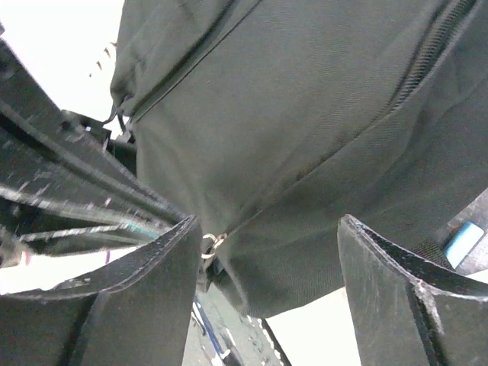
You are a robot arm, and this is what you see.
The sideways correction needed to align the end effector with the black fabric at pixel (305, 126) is 0.8 in right.
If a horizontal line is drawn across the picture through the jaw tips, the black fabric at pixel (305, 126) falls above it.
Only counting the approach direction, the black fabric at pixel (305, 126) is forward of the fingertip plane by 2.4 in.
